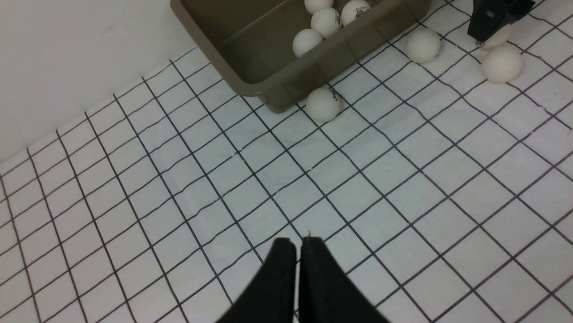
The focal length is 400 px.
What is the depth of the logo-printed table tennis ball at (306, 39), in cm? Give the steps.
Physical span ≈ 3.7 cm
Opposite edges: (292, 49), (318, 31)
Span in pixels = √((318 - 292)² + (49 - 31)²) = 32 px
Distance from the camera = focal length · physical span / span in pixels = 400 · 3.7 / 32 = 46.2 cm
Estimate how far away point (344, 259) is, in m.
0.399
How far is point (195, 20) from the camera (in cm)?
53.3
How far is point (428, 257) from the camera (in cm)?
38.2
